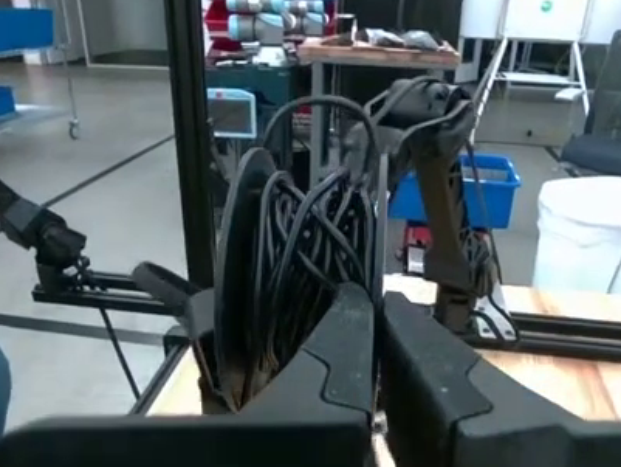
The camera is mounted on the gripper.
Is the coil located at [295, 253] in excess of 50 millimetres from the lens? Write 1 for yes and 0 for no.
1
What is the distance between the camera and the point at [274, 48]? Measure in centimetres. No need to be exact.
Roughly 244 centimetres.
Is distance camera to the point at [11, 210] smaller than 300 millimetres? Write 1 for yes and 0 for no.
0
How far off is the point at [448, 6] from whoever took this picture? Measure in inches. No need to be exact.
Roughly 154 inches.
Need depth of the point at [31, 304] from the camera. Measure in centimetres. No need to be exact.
Roughly 216 centimetres.
